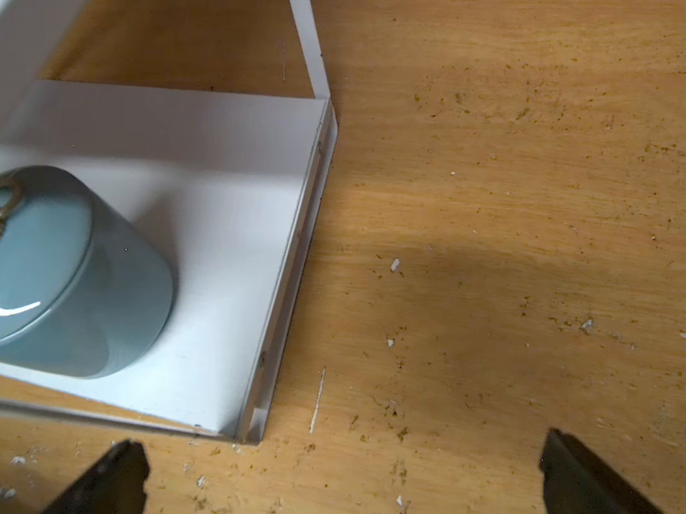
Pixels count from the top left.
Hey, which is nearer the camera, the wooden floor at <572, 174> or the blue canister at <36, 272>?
the blue canister
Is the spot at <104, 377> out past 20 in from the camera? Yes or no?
no
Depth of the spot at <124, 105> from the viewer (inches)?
11.6 in
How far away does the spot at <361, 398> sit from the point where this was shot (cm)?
24.1 cm
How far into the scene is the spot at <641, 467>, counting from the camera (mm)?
215 mm
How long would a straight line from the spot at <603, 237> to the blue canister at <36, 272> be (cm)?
29.0 cm
